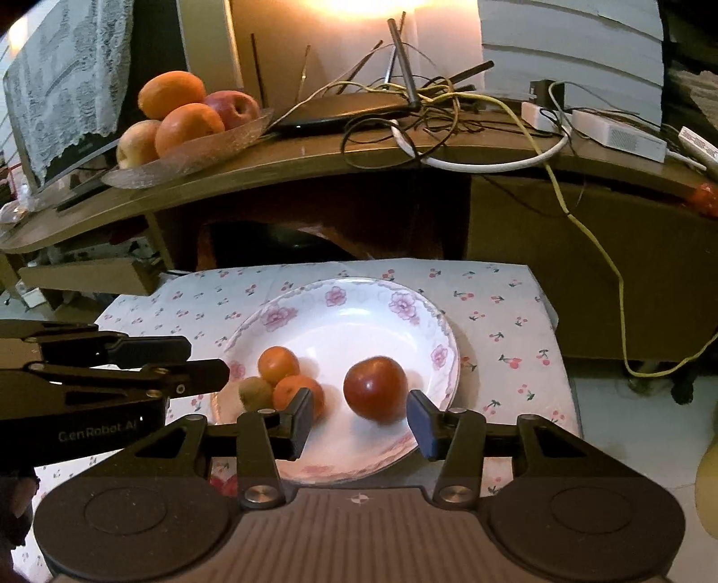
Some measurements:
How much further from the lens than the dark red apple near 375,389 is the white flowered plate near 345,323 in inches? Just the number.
3.5
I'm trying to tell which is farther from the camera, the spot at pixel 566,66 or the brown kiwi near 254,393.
spot at pixel 566,66
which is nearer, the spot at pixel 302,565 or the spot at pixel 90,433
spot at pixel 302,565
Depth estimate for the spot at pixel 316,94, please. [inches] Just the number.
17.9
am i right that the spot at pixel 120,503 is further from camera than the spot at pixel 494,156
No
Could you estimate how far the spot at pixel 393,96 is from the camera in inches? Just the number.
15.5
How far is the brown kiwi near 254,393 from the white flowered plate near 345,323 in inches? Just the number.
4.1
